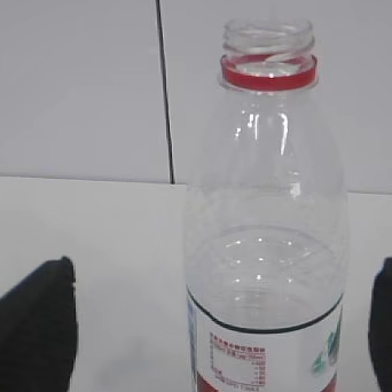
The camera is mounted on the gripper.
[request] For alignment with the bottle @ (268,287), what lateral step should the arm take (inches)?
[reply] Right by 0.7 in.
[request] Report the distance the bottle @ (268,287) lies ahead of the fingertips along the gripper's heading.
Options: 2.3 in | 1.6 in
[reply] 2.3 in
